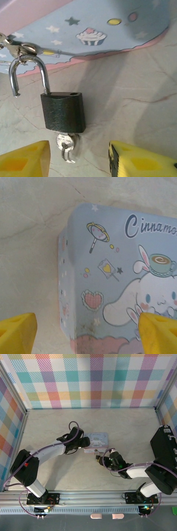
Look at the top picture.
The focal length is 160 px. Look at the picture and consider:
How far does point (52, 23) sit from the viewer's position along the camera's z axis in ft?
0.255

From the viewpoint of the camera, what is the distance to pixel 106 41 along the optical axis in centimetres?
9.5

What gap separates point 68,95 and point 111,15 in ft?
0.185

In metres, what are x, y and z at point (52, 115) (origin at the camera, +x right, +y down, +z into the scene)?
(-0.026, 0.020, 0.111)

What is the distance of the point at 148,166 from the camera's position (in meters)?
0.073

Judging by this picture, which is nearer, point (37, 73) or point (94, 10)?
point (94, 10)

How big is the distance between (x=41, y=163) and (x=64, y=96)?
0.150 feet

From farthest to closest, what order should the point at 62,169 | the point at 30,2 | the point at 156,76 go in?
the point at 62,169 → the point at 156,76 → the point at 30,2

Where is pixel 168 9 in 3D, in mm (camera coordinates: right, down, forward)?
(47, -47, 96)

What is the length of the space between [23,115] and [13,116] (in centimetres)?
2.0

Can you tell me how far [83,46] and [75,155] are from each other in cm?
8.1

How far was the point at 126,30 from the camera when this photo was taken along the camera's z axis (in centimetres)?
8.5

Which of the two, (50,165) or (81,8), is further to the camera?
(50,165)

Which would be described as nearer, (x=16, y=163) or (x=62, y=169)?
(x=16, y=163)

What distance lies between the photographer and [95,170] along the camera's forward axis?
0.106 metres

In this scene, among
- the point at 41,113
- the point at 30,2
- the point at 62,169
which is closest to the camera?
the point at 30,2

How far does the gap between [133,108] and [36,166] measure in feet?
0.212

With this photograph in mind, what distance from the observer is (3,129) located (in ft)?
0.607

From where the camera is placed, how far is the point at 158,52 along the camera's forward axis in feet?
0.316

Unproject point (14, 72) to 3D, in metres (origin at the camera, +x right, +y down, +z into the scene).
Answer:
(-0.052, -0.011, 0.104)

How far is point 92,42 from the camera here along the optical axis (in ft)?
0.317

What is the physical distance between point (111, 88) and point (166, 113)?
0.037m

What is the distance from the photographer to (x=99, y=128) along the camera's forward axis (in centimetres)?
11.0
